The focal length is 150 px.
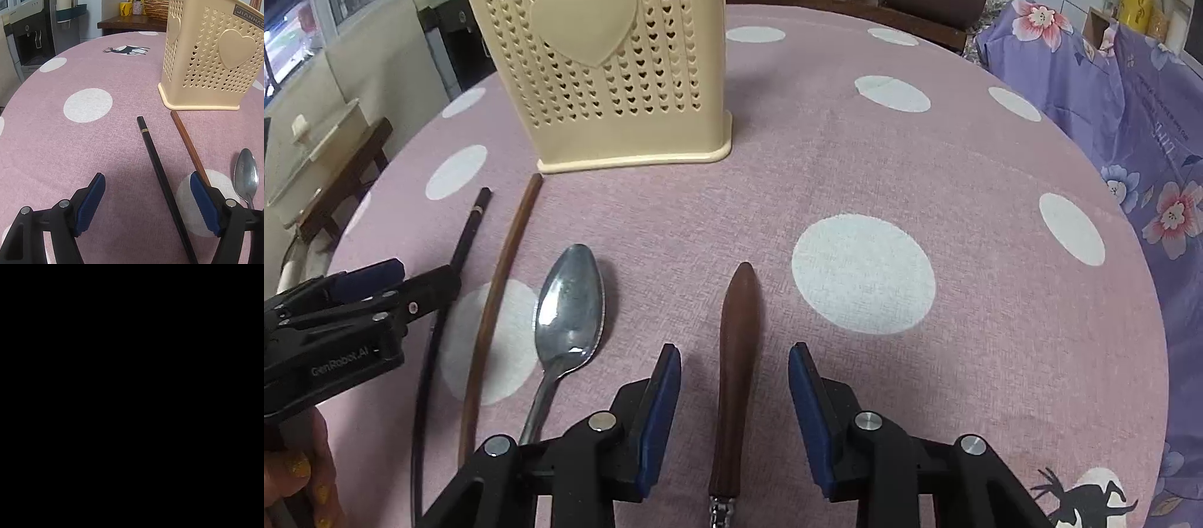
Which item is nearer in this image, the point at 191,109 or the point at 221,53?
the point at 221,53

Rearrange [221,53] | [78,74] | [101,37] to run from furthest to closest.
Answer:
[101,37], [78,74], [221,53]

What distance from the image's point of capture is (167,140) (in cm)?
15.7

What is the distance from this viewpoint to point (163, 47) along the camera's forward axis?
338 millimetres

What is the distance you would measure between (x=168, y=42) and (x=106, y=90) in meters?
0.111

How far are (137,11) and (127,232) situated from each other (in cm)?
112.1

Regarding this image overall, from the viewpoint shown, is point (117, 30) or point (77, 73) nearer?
point (77, 73)

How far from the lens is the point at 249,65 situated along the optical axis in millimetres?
127

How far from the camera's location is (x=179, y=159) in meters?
0.142

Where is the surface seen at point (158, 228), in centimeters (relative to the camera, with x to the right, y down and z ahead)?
(2.0, 8.0, 10.2)

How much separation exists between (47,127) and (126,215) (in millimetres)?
142

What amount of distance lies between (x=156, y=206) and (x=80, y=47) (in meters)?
0.407

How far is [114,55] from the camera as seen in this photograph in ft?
0.966

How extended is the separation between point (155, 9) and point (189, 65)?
0.691m

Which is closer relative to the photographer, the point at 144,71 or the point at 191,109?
the point at 191,109

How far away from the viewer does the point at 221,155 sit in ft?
0.470

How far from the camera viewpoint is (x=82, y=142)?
0.155 m

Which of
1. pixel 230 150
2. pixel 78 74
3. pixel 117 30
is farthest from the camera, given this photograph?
pixel 117 30

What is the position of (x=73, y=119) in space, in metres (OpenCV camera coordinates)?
(-0.074, -0.016, 0.176)

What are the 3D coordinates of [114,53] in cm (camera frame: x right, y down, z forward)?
(-4.3, -17.7, 30.1)

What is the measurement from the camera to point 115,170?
0.135 metres

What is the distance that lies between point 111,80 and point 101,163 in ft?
0.477

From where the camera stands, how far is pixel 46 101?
200mm
